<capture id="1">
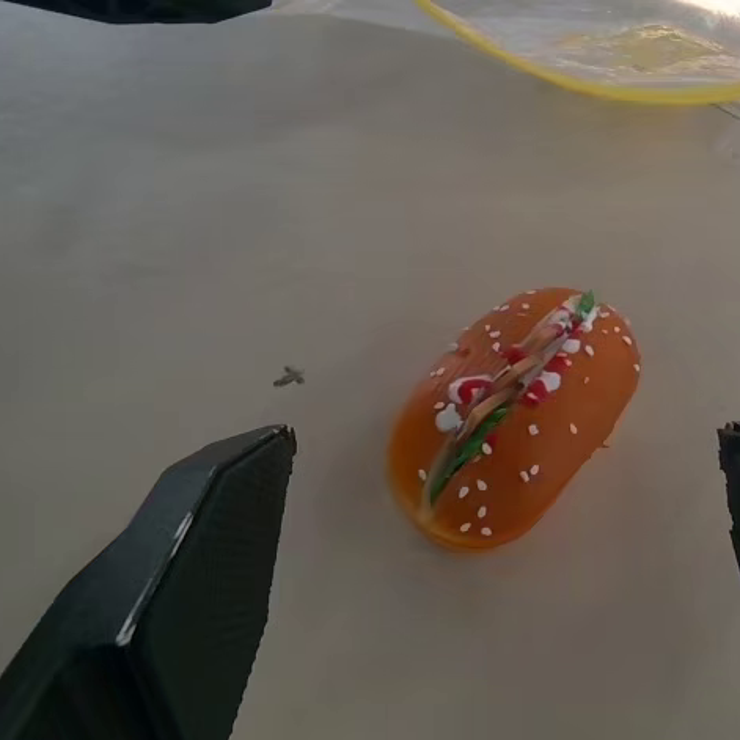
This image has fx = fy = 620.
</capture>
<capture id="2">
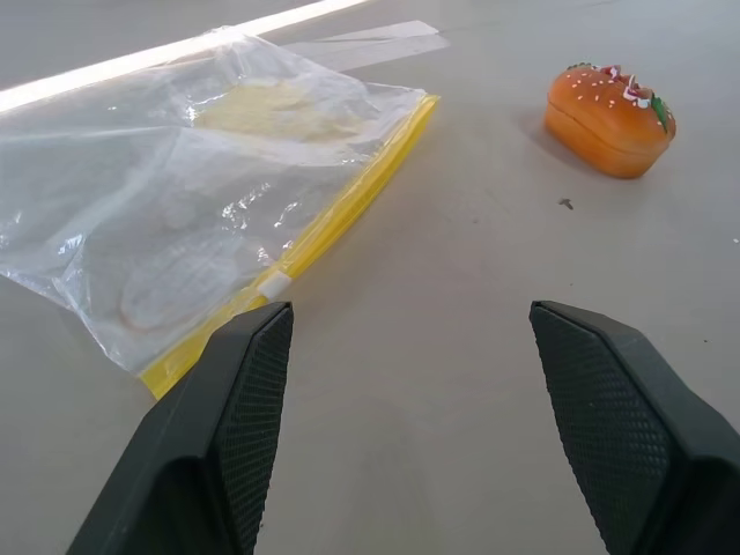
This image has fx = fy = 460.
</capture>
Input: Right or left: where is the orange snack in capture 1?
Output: Right
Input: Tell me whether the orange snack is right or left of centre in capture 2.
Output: Right
